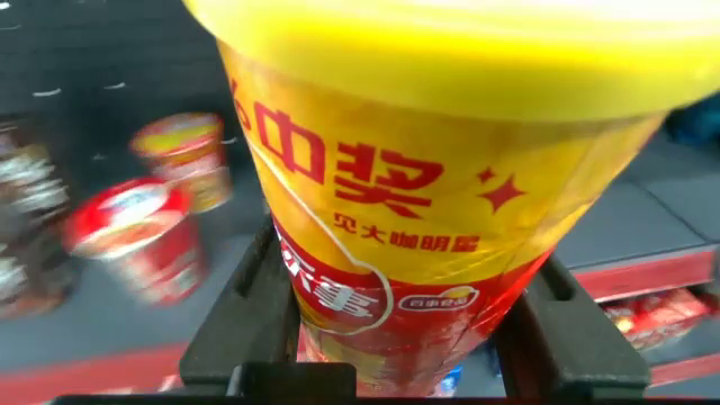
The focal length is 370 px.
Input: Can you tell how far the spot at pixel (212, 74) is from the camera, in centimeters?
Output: 47.4 cm
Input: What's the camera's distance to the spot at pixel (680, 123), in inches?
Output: 23.4 in
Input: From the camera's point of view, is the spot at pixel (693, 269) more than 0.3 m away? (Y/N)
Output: Y
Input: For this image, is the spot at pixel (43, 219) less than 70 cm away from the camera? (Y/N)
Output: Y
